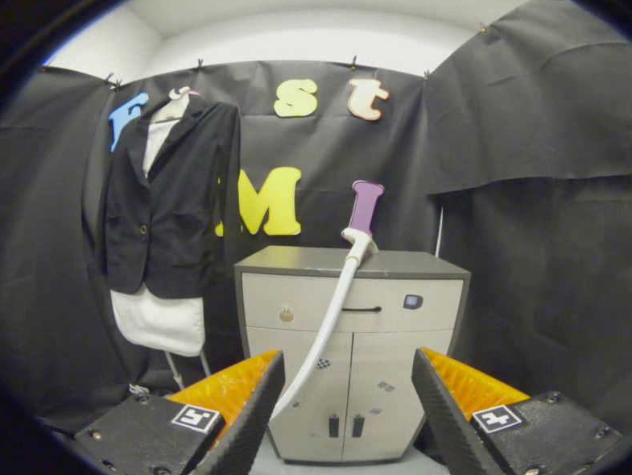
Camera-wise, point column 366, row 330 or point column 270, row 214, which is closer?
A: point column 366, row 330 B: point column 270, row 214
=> A
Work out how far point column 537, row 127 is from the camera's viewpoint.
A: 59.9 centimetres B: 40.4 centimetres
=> B
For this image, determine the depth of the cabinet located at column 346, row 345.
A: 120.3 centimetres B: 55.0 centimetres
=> B
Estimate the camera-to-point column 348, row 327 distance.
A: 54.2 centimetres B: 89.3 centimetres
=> A
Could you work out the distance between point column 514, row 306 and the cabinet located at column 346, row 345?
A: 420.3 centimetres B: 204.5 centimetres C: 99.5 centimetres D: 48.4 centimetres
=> D
